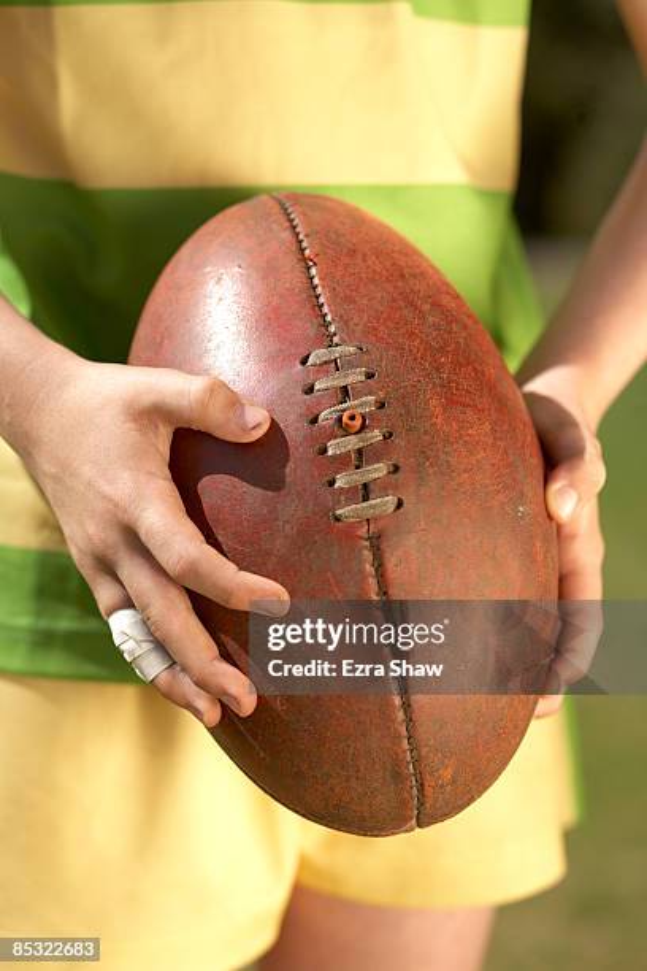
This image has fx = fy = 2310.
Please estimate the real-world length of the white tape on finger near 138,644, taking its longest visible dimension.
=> 3.1 centimetres.
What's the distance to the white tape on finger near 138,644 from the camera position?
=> Close to 93.8 centimetres.
